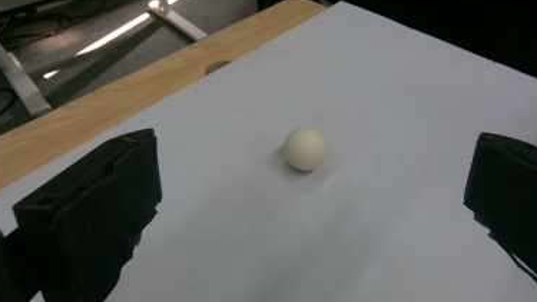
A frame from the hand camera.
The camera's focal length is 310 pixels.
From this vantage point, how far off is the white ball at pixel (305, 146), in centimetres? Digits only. 26.8
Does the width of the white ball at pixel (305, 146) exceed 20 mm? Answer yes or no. yes
